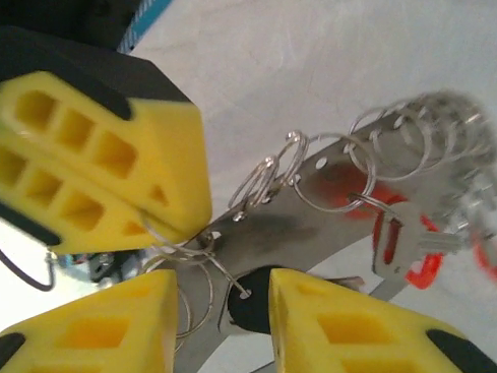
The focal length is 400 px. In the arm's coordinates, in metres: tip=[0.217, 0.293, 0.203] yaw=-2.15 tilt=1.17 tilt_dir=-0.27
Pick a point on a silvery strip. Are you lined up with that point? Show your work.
Silvery strip: pixel (287, 238)
Going straight down, the gripper lands at: (429, 360)
Gap right in the image ≈ 0.006 m (measured in the arm's xy plane; from this camera angle, the point appears left of the landing spot)
Gap up in the image ≈ 0.018 m
Image right, in the arm's axes = (cos(yaw), sin(yaw)) = (cos(-2.15), sin(-2.15)) = (-0.547, -0.837)
Image up, in the arm's axes = (-sin(yaw), cos(yaw)) = (0.837, -0.547)
Move = gap right × image right + gap up × image up = 0.006 × (-0.547, -0.837) + 0.018 × (0.837, -0.547) = (0.012, -0.015) m
Target = tip + move = (0.217, 0.293) + (0.012, -0.015) = (0.229, 0.278) m
Length of the move = √(0.012² + (-0.015)²) = 0.019 m
Lined up (within 0.02 m)? 0.019 < 0.02, so yes
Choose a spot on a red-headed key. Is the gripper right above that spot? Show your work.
Red-headed key: pixel (392, 235)
Going straight down, the gripper lands at: (429, 360)
Gap right in the image ≈ 0.029 m (measured in the arm's xy plane; from this camera angle, the point appears left of the landing spot)
Gap up in the image ≈ 0.021 m
Image right, in the arm's axes = (cos(yaw), sin(yaw)) = (cos(-2.15), sin(-2.15)) = (-0.547, -0.837)
Image up, in the arm's axes = (-sin(yaw), cos(yaw)) = (0.837, -0.547)
Move = gap right × image right + gap up × image up = 0.029 × (-0.547, -0.837) + 0.021 × (0.837, -0.547) = (0.002, -0.036) m
Target = tip + move = (0.217, 0.293) + (0.002, -0.036) = (0.219, 0.257) m
Length of the move = √(0.002² + (-0.036)²) = 0.036 m
Lined up (within 0.02 m)? 0.036 ≥ 0.02, so no
